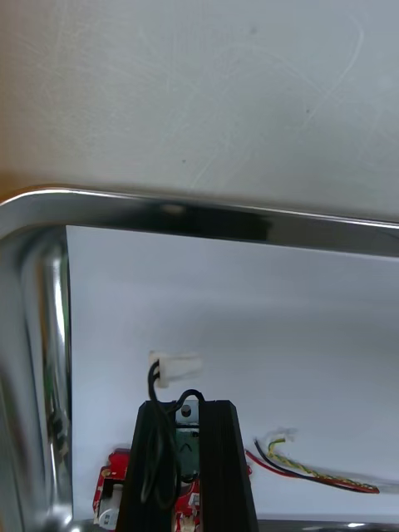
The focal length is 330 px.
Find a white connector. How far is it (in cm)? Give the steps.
Position in the image: (169, 368)
Opposite edges: (160, 369), (200, 369)
Size in the image = 200 - 160 = 40 px
True size ≈ 2.0 cm
Depth = focal length · true size / size in the image = 330 · 2.0 / 40 = 16.5 cm
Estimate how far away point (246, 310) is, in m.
0.15
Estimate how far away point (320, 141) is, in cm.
12.3
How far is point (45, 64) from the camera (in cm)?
10.7
